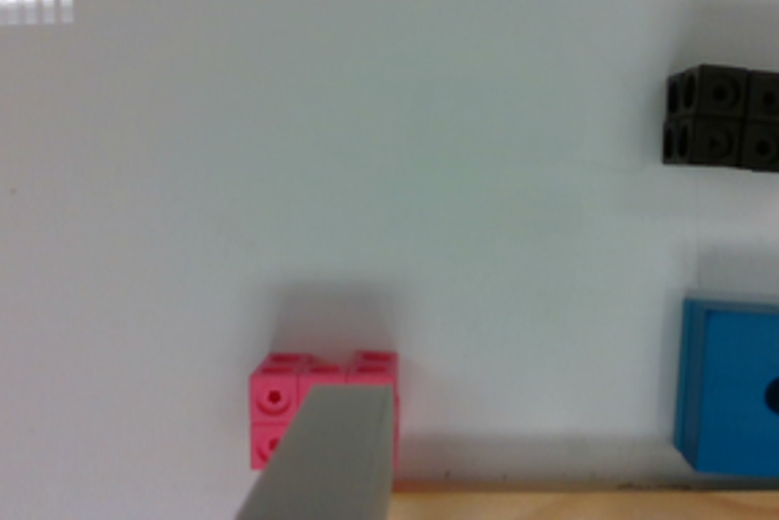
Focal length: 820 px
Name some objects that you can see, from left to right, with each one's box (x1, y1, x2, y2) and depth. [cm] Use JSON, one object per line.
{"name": "pink cube block", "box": [251, 423, 288, 472], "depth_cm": 33.6}
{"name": "pink cube block", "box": [251, 353, 313, 423], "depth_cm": 33.6}
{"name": "pink cube block", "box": [299, 364, 345, 404], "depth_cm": 33.7}
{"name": "pink cube block", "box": [348, 350, 399, 399], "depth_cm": 34.7}
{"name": "black cube block", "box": [663, 121, 679, 164], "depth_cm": 36.2}
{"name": "black cube block", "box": [666, 119, 741, 167], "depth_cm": 33.2}
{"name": "black cube block", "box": [668, 65, 747, 119], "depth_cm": 33.0}

